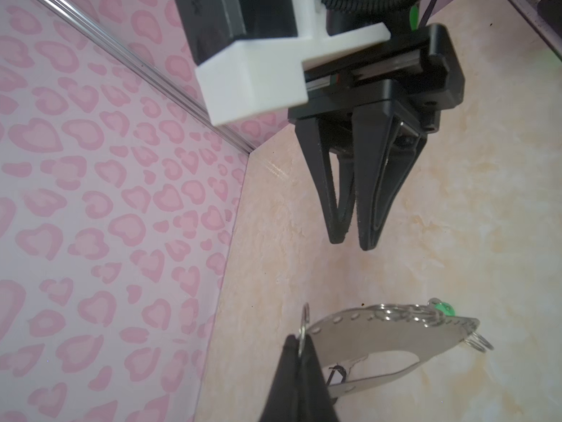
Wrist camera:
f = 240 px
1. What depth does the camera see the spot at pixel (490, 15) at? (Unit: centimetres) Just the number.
38.3
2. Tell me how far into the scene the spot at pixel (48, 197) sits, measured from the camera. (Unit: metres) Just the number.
0.501
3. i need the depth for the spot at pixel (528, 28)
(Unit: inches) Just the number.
12.9
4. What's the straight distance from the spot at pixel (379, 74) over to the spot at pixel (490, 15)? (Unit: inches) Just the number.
18.5
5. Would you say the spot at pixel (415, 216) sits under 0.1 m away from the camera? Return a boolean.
False
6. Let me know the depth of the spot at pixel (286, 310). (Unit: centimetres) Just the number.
45.0
